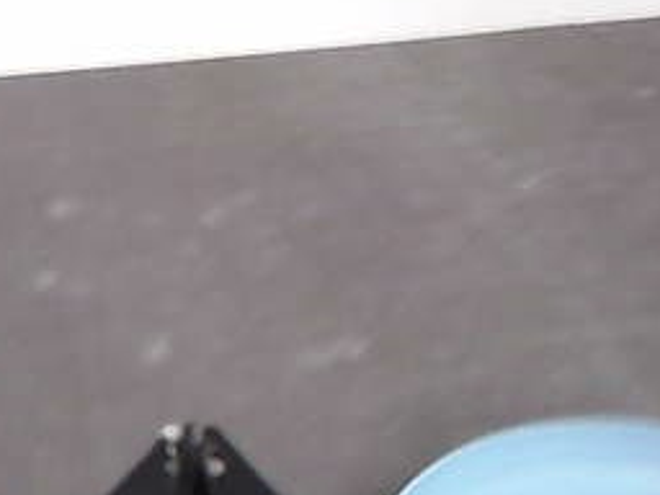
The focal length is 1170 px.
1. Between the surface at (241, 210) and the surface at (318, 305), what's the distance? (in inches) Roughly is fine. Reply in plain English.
The surface at (241, 210) and the surface at (318, 305) sit about 4 inches from each other.
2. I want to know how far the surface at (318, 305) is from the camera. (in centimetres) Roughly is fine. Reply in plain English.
Measured from the camera, the surface at (318, 305) is 55 centimetres away.
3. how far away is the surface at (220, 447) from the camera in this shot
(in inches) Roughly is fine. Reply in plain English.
Along the camera's viewing axis, the surface at (220, 447) is 5 inches out.
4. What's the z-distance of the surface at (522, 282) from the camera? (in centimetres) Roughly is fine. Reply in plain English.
In camera coordinates, the surface at (522, 282) has a depth of 58 centimetres.
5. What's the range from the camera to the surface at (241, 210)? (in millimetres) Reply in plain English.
The surface at (241, 210) is at a depth of 626 millimetres.
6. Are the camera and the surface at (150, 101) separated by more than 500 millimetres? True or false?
true
